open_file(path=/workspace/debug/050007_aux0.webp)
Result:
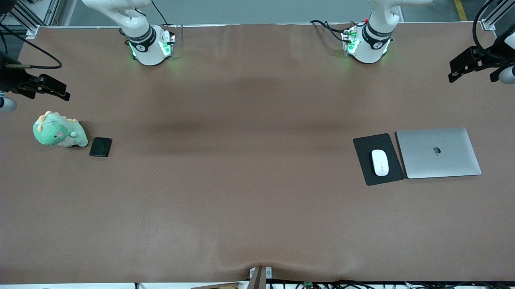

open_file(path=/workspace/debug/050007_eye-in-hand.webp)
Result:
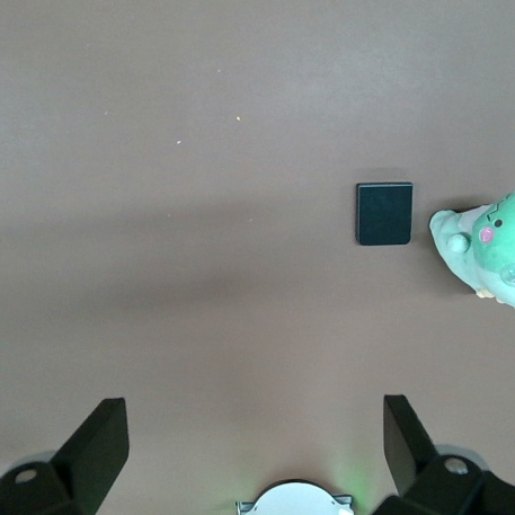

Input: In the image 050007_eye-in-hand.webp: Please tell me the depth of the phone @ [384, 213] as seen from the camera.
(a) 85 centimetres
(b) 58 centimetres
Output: b
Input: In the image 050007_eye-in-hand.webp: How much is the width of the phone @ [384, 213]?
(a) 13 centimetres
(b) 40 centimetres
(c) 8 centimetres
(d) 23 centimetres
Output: c
